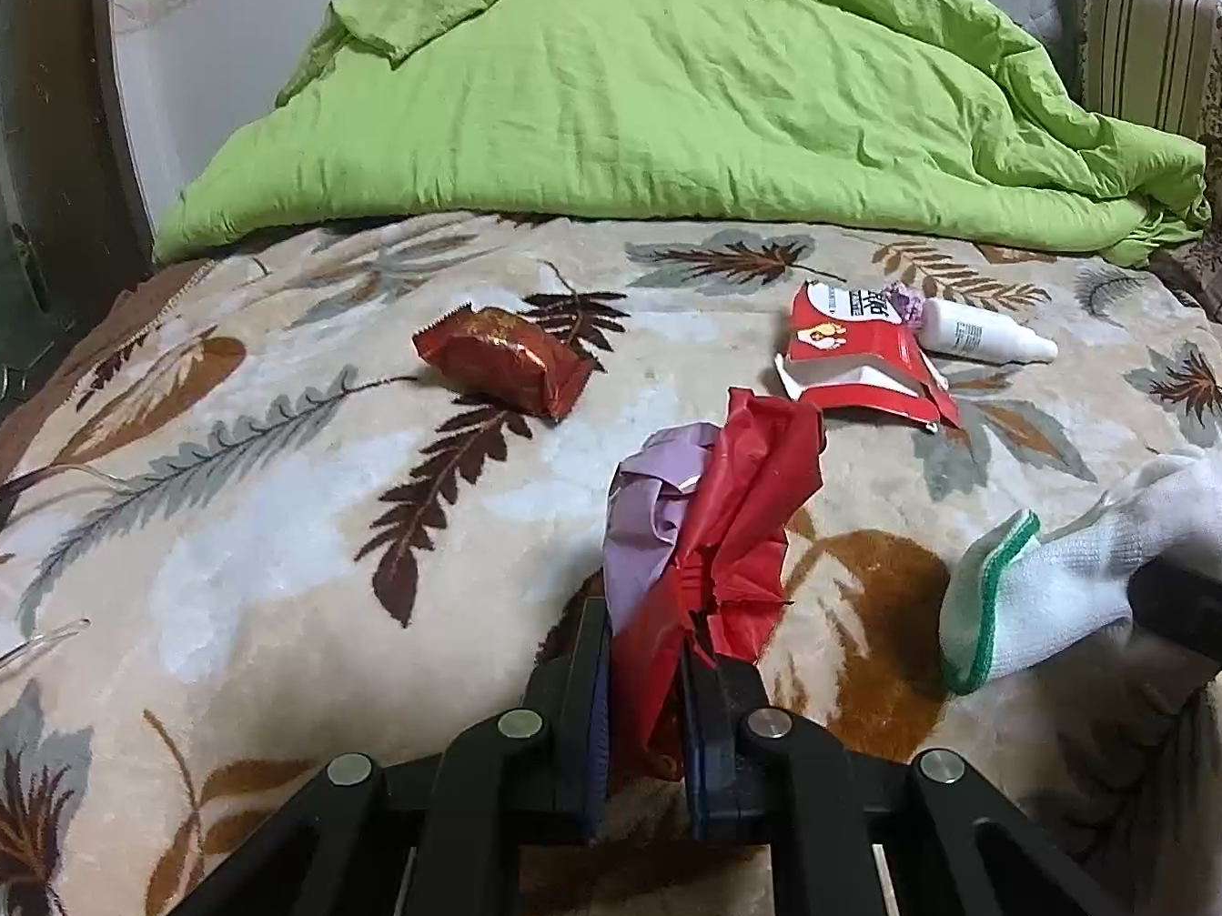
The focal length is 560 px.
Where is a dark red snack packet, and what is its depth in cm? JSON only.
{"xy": [489, 350], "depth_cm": 21.8}
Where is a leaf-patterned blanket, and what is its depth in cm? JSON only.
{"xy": [332, 552], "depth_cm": 16.4}
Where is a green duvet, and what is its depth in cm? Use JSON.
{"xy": [595, 59], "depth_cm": 41.4}
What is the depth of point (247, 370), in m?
0.27
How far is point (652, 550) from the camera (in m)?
0.10
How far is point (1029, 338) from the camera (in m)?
0.27
